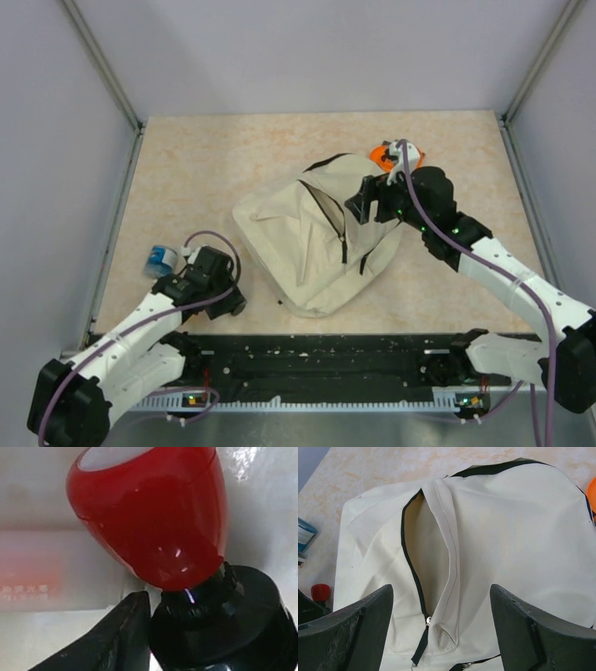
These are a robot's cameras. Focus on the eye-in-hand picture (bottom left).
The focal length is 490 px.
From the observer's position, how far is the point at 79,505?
112mm

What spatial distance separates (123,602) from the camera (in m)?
0.136

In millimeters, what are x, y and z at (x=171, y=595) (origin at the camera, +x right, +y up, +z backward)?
(6, -9, -125)

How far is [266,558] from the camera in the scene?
0.156 metres

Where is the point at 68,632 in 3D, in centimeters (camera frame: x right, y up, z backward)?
(-2.5, -2.3, -16.1)

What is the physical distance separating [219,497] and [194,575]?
0.019 metres

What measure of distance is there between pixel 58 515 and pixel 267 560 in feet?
0.218

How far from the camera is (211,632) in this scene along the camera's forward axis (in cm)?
12.6

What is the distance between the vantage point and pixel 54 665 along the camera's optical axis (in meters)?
0.095

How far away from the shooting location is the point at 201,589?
0.123 m

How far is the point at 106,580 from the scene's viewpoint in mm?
142

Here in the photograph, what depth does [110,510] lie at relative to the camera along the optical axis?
0.108 m

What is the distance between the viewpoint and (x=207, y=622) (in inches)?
4.98

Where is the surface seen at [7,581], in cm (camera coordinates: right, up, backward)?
(-3.6, -0.6, -13.5)

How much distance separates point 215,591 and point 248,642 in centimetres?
1.5
